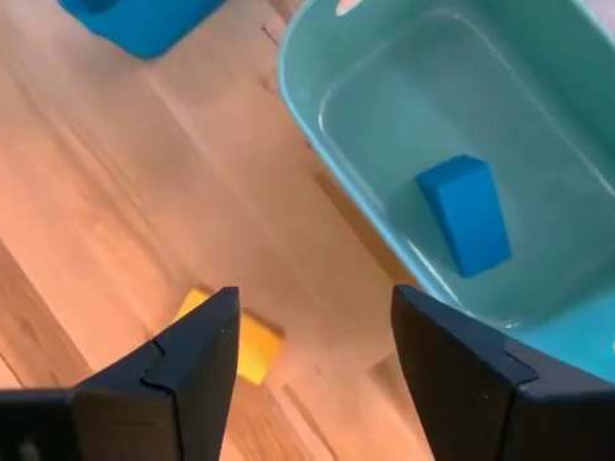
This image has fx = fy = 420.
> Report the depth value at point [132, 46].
Looks like 8.9 inches.
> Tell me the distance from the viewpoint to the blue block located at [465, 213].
9.1 inches, roughly.
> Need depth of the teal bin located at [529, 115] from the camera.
Approximately 9.9 inches.
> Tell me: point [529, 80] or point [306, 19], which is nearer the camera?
Point [306, 19].
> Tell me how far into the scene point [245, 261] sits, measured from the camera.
Its depth is about 9.9 inches.
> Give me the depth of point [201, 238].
Its depth is about 9.9 inches.
